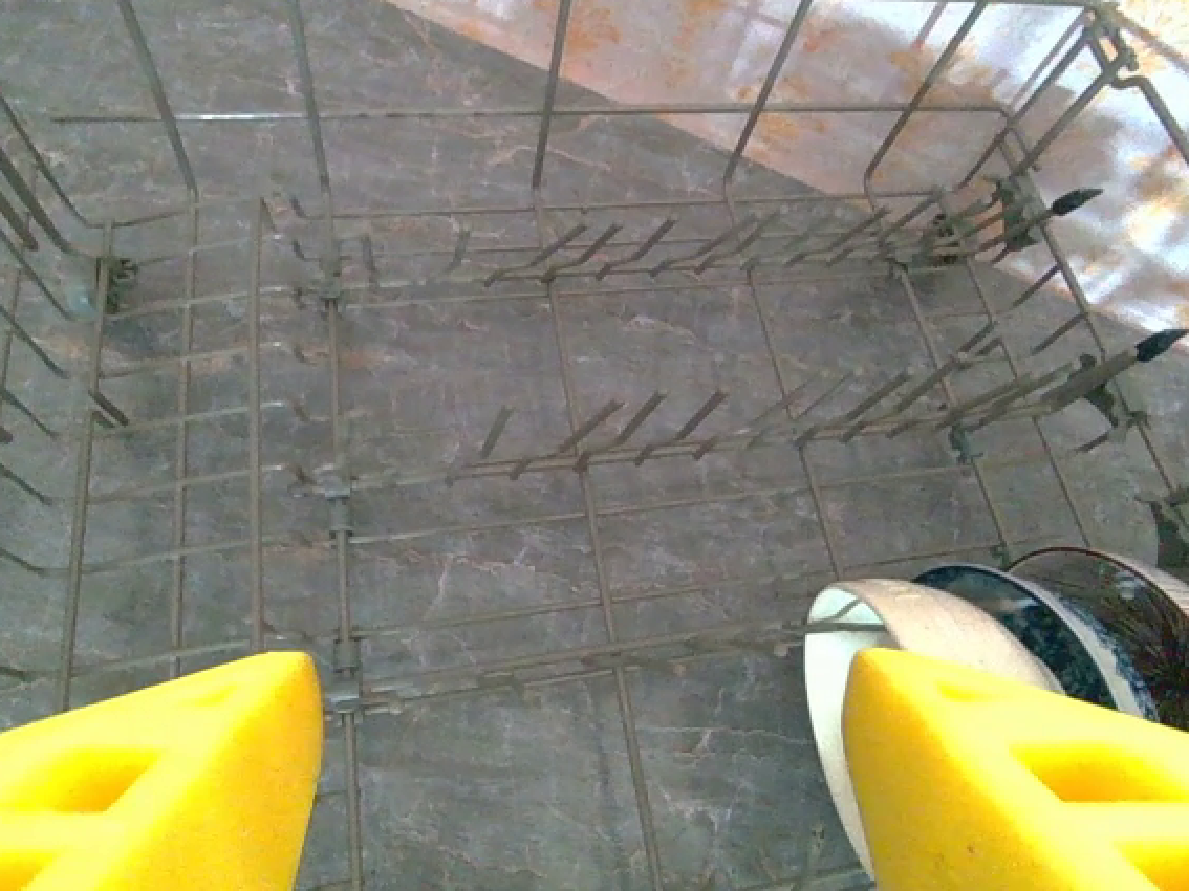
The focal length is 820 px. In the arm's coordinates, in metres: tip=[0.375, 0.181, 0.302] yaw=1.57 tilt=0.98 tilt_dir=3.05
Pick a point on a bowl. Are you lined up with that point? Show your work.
Bowl: at (888, 613)
Where the gripper would land if lowered straight down: (491, 806)
Offset right in the image ≈ 0.125 m
Offset up in the image ≈ 0.052 m
Image right, in the arm's axes = (cos(yaw), sin(yaw)) = (cos(1.57), sin(1.57)) = (0.001, 1.000)
Image up, in the arm's axes = (-sin(yaw), cos(yaw)) = (-1.000, 0.001)
Move = offset right * image right + offset up * image up = 0.125 * (0.001, 1.000) + 0.052 * (-1.000, 0.001) = (-0.052, 0.125) m
New position = tip + move = (0.375, 0.181) + (-0.052, 0.125) = (0.323, 0.306) m
Distance to move = sqrt((-0.052)^2 + 0.125^2) = 0.135 m
Lined up (within 0.02 m)? 0.135 >= 0.02, so no
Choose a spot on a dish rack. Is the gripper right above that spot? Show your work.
Dish rack: at (500, 407)
Where the gripper would land if lowered straight down: (491, 806)
Offset right in the image ≈ -0.005 m
Offset up in the image ≈ 0.184 m
Image right, in the arm's axes = (cos(yaw), sin(yaw)) = (cos(1.57), sin(1.57)) = (0.001, 1.000)
Image up, in the arm's axes = (-sin(yaw), cos(yaw)) = (-1.000, 0.001)
Move = offset right * image right + offset up * image up = -0.005 * (0.001, 1.000) + 0.184 * (-1.000, 0.001) = (-0.184, -0.005) m
New position = tip + move = (0.375, 0.181) + (-0.184, -0.005) = (0.191, 0.176) m
Distance to move = sqrt((-0.184)^2 + (-0.005)^2) = 0.184 m
Lined up (within 0.02 m)? 0.184 >= 0.02, so no
